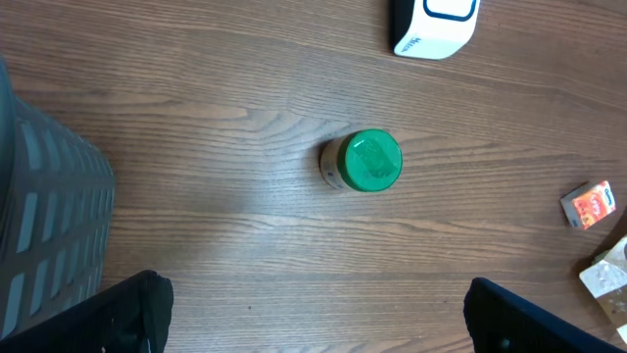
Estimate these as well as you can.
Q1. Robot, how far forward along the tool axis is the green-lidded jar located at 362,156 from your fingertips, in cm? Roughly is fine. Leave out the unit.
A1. 23

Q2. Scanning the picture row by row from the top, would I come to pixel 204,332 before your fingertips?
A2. no

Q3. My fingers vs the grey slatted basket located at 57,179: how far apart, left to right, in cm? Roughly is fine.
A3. 14 left

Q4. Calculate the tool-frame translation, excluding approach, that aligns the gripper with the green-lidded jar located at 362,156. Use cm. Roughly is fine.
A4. 5 right and 5 down

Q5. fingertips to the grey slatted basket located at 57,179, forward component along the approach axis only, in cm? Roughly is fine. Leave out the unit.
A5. 9

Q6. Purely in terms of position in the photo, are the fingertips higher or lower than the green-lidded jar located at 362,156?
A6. lower

